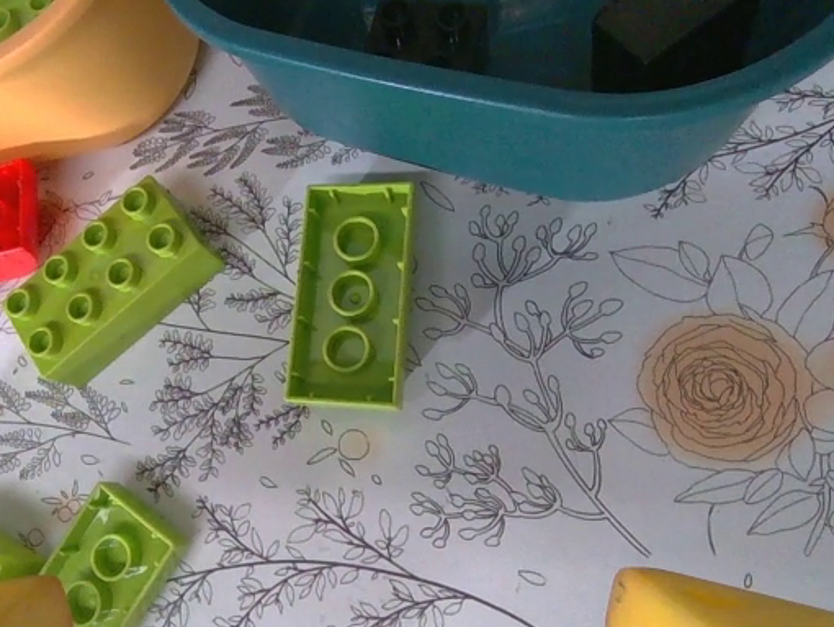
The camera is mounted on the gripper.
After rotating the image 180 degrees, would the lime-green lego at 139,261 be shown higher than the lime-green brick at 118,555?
no
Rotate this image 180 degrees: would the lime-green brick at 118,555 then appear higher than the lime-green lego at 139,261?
yes
